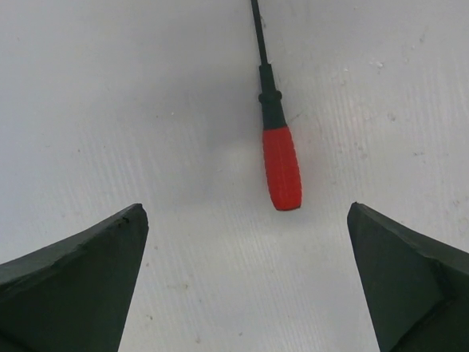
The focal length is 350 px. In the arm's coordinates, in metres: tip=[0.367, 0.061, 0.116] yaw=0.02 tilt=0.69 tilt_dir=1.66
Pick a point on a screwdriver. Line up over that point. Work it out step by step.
Screwdriver: at (282, 173)
Where the gripper would land: (258, 166)
Error right in the picture ≈ 0.016 m
Error up in the picture ≈ 0.000 m
Picture right, in the arm's axes = (cos(yaw), sin(yaw)) = (cos(0.02), sin(0.02)) = (1.000, 0.020)
Picture up, in the arm's axes = (-sin(yaw), cos(yaw)) = (-0.020, 1.000)
Move = error right * picture right + error up * picture up = 0.016 * (1.000, 0.020) + 0.000 * (-0.020, 1.000) = (0.016, 0.000) m
Goal = tip + move = (0.367, 0.061) + (0.016, 0.000) = (0.383, 0.061) m
Distance to move = sqrt(0.016^2 + 0.000^2) = 0.016 m
Lined up before the move (within 0.02 m)? 0.016 < 0.02, so yes
